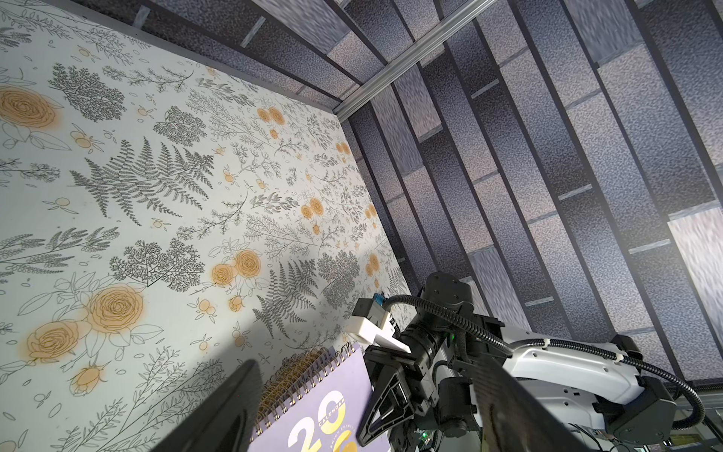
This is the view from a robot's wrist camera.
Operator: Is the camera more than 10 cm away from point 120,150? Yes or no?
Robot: yes
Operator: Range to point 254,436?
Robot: about 22.9 cm
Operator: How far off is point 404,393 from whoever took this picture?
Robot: about 31.1 cm
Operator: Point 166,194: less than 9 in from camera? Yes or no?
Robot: no
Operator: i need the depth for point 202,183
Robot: about 35.8 cm
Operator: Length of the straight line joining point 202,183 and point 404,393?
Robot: about 37.5 cm
